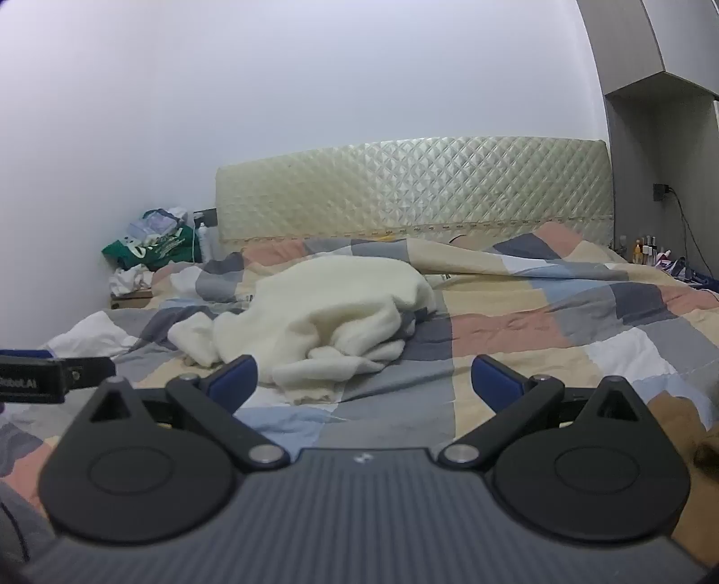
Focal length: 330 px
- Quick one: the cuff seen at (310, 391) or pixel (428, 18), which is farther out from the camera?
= pixel (428, 18)
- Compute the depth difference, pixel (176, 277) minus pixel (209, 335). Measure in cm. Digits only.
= 31.0
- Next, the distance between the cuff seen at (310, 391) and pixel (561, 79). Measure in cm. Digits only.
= 164.3
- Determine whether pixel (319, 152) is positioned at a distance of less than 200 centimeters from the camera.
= yes
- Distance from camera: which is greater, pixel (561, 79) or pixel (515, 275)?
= pixel (561, 79)
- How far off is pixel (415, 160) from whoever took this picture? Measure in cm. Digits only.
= 122.6
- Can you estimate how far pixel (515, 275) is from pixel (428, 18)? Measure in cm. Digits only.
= 130.8
